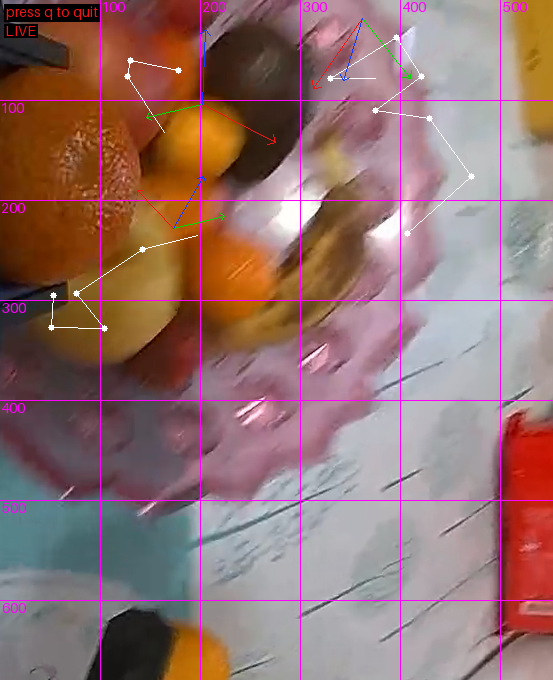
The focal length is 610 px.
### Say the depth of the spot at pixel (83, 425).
23.4 cm

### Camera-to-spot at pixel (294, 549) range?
39.7 cm

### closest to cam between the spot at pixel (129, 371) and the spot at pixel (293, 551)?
The spot at pixel (129, 371)

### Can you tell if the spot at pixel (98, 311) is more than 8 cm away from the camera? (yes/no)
Yes

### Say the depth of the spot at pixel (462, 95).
43.9 cm

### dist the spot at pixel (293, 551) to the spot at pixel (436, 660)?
31.4 cm

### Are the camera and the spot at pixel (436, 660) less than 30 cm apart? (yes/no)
No

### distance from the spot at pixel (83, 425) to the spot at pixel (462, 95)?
37.8 cm

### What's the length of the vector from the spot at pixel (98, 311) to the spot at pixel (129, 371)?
5.1 cm

